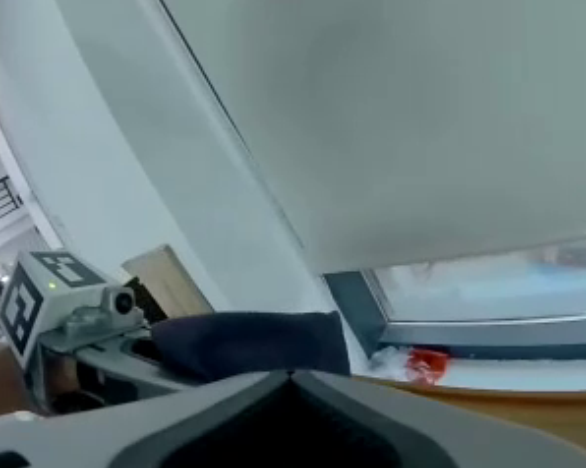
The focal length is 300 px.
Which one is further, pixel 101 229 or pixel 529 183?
pixel 101 229

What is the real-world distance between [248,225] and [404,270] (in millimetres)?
625

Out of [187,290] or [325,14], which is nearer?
[325,14]

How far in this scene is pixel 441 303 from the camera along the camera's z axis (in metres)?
0.84

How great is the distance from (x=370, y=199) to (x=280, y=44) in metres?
0.32

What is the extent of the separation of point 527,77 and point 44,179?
6.963ft

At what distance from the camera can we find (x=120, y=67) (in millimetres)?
513

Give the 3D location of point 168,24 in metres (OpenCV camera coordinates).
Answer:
(-0.293, -0.487, 0.580)

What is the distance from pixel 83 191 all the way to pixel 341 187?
35.52 inches

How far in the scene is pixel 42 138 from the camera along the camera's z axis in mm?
1020

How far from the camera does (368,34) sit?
37.7cm

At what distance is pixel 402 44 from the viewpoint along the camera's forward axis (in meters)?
0.36

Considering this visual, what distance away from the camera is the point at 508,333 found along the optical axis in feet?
2.01

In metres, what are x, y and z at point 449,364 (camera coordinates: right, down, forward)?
(0.407, 0.343, 0.687)

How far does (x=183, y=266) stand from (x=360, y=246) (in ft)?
1.26

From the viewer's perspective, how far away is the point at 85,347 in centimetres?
17.2

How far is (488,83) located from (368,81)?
17.4 cm

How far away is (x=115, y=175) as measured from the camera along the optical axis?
633mm

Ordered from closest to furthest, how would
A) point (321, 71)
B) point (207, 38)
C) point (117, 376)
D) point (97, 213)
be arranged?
point (117, 376) → point (321, 71) → point (207, 38) → point (97, 213)

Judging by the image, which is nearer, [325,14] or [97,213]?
[325,14]

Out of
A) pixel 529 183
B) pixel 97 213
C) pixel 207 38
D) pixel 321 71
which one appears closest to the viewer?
pixel 529 183

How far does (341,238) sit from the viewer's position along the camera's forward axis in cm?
62.0

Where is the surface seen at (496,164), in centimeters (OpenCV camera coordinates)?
(28.5, -9.8, 36.2)
